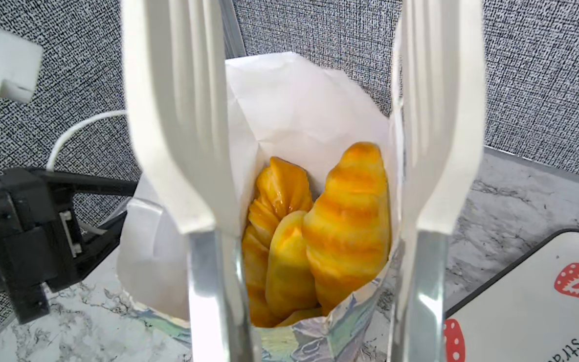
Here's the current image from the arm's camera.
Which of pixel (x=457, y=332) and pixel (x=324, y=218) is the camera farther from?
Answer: Pixel (x=457, y=332)
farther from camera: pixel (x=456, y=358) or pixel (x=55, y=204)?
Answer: Pixel (x=456, y=358)
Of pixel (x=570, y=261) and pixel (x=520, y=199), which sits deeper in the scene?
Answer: Pixel (x=520, y=199)
